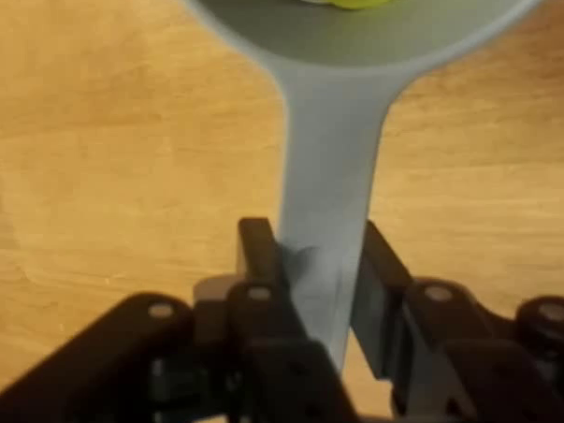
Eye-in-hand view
Has the spot at (555, 5) got more than 0.1 m of space between it and the camera? Answer: yes
As seen in the photo, which lies farther from the camera: the spot at (154, 36) or the spot at (95, 228)? Answer: Looks like the spot at (95, 228).
camera to the spot seen at (360, 45) distance pls Answer: It's about 0.136 m away.
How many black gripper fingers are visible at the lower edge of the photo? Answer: Two black gripper fingers are visible.
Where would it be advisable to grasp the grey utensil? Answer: By its narrow handle.
Distance, the spot seen at (360, 45) to the spot at (331, 177)? Answer: The distance is about 0.027 m.
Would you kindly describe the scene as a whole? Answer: A grey utensil with a rounded, hollow end lies above a light brown wooden surface, with its handle extending down between the dark jaws of a gripper. Something yellow is partly visible within the hollow end at the top edge of the view.
